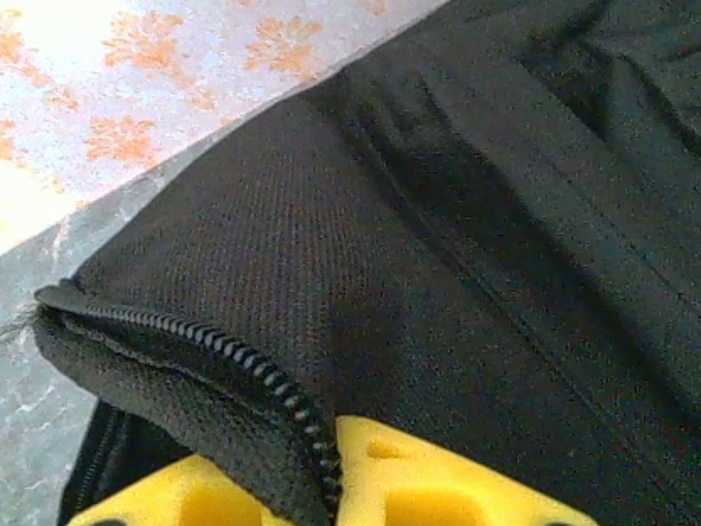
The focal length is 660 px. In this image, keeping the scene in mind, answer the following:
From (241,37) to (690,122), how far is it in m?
0.28

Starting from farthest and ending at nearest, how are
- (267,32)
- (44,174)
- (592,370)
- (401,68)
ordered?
(44,174) > (267,32) > (401,68) > (592,370)

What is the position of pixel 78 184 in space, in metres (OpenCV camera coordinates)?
(-0.216, -0.062, 0.512)

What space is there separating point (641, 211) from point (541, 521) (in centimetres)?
25.5

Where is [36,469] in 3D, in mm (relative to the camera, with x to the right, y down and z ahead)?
(-211, 138, 448)

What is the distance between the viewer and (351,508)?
6.9 centimetres

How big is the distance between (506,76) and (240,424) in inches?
11.76

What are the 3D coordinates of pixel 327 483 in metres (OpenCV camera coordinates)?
(-0.003, 0.024, 0.074)

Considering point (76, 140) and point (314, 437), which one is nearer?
point (314, 437)

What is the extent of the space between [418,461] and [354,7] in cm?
40.9

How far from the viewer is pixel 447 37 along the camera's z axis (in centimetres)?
36.9

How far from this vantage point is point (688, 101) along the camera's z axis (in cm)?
32.9

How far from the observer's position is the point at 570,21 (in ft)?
1.21

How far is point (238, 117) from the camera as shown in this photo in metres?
0.49

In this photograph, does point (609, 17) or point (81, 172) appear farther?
point (81, 172)

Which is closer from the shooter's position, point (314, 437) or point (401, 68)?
point (314, 437)

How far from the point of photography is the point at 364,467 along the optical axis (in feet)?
0.25

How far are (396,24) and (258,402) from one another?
42.2 centimetres

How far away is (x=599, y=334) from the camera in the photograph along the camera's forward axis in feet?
0.93

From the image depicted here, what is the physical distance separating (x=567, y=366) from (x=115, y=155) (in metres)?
0.37

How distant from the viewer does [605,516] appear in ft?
0.82

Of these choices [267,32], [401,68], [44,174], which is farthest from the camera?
[44,174]

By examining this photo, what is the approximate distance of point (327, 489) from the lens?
0.07 metres
